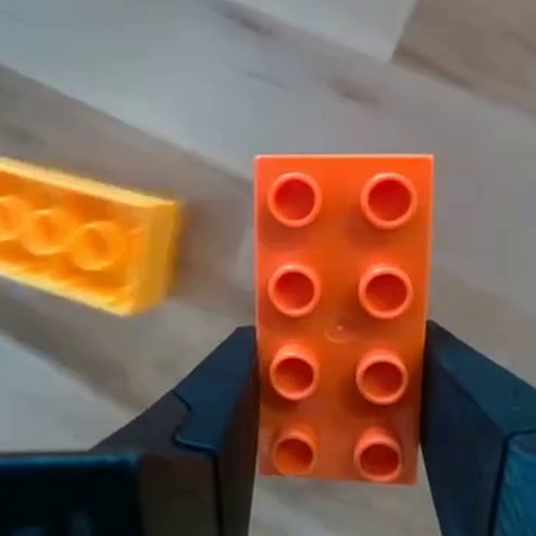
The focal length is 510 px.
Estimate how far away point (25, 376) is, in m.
0.175
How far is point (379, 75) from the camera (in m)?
0.132
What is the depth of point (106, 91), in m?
0.152
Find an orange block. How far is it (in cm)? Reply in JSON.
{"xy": [342, 312], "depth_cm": 8.9}
